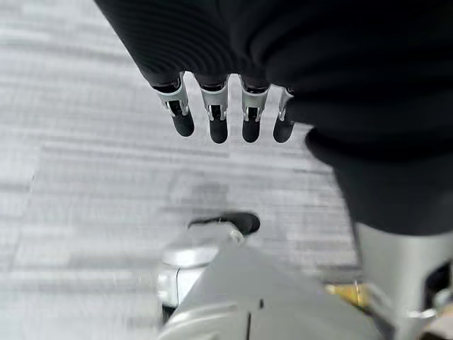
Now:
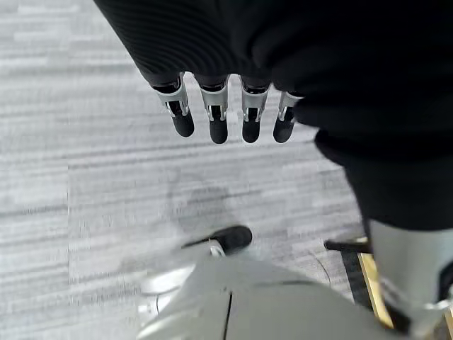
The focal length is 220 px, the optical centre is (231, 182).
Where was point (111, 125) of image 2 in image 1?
[96, 114]
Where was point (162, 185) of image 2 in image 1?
[133, 186]
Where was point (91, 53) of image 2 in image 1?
[94, 38]
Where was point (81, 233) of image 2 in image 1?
[37, 219]
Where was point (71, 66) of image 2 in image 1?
[71, 48]
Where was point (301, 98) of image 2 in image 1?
on the gripper
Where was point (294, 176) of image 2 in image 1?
[274, 202]
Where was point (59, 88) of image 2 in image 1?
[53, 68]
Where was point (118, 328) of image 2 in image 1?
[52, 325]
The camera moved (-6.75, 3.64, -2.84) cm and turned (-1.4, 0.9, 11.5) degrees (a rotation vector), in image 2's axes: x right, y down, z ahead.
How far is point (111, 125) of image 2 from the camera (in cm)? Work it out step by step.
In image 1: (96, 114)
Lens distortion: small
With the camera's turn undone = (96, 114) rotated by (1.4, -0.9, -11.5) degrees = (79, 137)
Parallax in x = 79 − 111 = -32 px
Pixels from centre = 79 − 231 = -152 px
Depth = (focal length × move right − pixels from centre × move ahead) ÷ parallax = (220 × (-6.75) − (-152) × (-2.84)) ÷ (-32) = (-1485 − 431.68) ÷ (-32) = -1916.68 ÷ (-32) = 59.9 cm
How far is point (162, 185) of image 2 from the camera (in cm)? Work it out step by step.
In image 1: (133, 186)
Lens distortion: small
With the camera's turn undone = (133, 186) rotated by (1.4, -0.9, -11.5) degrees = (131, 201)
Parallax in x = 131 − 162 = -31 px
Pixels from centre = 131 − 231 = -100 px
Depth = (focal length × move right − pixels from centre × move ahead) ÷ parallax = (220 × (-6.75) − (-100) × (-2.84)) ÷ (-31) = (-1485 − 284) ÷ (-31) = -1769 ÷ (-31) = 57.1 cm
